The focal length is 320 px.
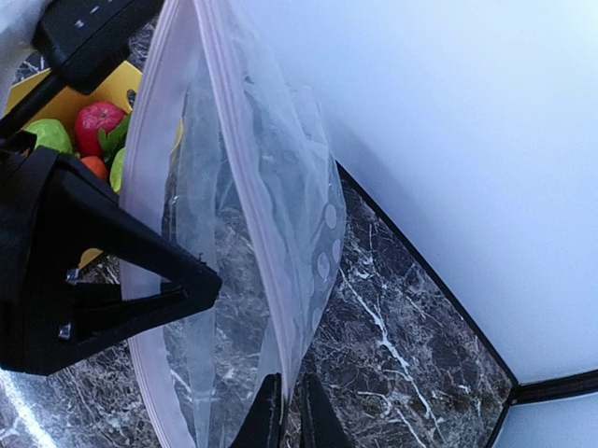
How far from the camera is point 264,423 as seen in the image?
6.7 centimetres

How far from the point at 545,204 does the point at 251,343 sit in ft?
1.328

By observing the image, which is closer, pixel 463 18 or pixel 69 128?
pixel 463 18

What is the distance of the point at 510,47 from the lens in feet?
0.878

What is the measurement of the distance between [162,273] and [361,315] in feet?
1.134

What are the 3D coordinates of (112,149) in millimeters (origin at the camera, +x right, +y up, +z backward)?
(-211, 89, -334)

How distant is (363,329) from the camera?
15.54 inches

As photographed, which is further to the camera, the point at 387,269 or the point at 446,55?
the point at 387,269

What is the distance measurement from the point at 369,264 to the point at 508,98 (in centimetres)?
29.3

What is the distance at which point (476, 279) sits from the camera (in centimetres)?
45.3

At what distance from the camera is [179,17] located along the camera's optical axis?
0.071 meters

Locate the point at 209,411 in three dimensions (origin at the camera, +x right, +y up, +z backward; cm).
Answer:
(-8.4, -19.4, -28.7)

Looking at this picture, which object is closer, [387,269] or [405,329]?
[405,329]

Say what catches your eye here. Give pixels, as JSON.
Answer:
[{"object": "thin pale zipper strip", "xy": [238, 159]}]

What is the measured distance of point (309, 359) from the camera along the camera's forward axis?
35.4 centimetres

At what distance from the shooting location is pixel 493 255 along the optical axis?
413 millimetres

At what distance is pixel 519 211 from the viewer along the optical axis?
35.5 centimetres

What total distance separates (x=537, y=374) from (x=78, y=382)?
709 mm
